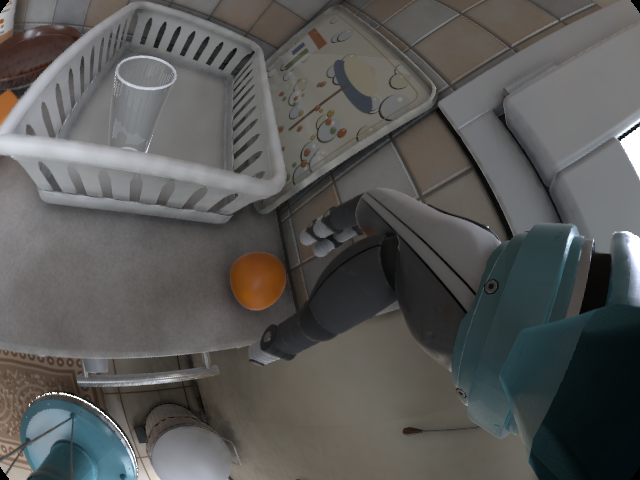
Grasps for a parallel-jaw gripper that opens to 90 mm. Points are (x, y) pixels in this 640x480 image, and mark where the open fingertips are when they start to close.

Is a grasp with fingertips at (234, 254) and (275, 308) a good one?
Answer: Yes

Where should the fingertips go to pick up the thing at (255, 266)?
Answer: [[238, 248], [274, 312]]

